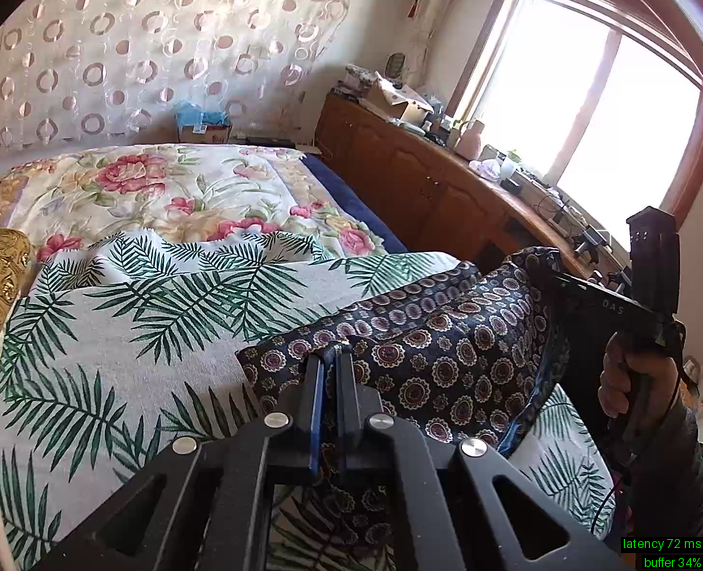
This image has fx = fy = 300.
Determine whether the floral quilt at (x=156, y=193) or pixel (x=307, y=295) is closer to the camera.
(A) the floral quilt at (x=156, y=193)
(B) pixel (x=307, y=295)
B
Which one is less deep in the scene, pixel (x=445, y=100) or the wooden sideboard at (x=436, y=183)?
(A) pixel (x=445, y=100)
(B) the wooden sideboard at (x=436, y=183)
B
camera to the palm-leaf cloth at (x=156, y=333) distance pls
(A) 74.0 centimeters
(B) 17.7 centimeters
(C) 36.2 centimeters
B
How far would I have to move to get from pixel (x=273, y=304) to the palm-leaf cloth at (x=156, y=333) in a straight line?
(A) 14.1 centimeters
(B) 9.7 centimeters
B
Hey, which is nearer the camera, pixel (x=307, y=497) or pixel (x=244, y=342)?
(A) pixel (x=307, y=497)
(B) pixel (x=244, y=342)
A
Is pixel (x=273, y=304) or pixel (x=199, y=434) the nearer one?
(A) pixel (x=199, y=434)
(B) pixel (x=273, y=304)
A
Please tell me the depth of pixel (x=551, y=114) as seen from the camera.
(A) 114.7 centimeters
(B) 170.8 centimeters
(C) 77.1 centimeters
A
